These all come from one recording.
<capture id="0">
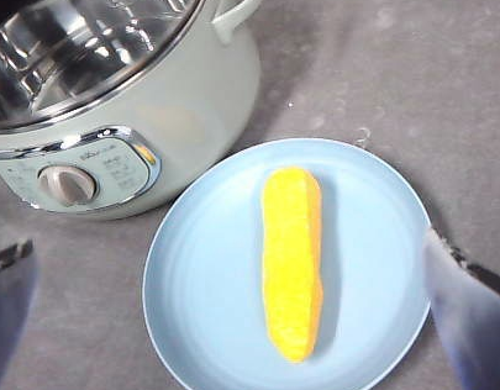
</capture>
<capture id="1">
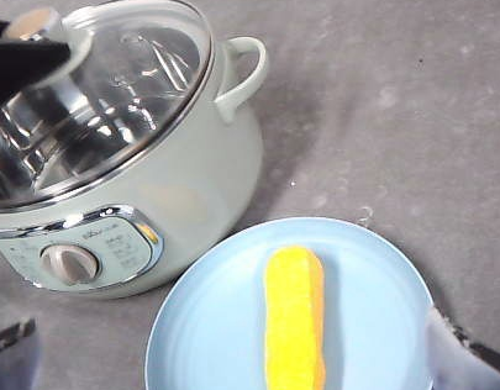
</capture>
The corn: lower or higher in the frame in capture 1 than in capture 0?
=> lower
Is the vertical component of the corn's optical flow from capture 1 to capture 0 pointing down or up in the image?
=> up
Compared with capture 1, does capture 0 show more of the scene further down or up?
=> down
